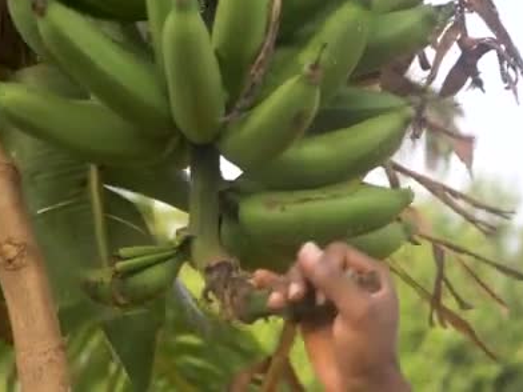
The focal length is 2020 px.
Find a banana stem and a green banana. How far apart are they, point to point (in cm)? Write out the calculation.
Banana stem: pixel (206, 208), depth ≈ 171.2 cm
Green banana: pixel (76, 126), depth ≈ 174.5 cm
Offset in the image plane ≈ 13.3 cm
Depth offset = 174.5 − 171.2 = 3.3 cm
Straight-line distance = √(offset in the image plane² + depth offset²) = √(13.3² + 3.3²) = 13.7 cm
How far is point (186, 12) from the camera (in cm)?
163.9
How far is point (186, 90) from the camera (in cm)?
166.7
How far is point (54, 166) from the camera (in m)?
1.951
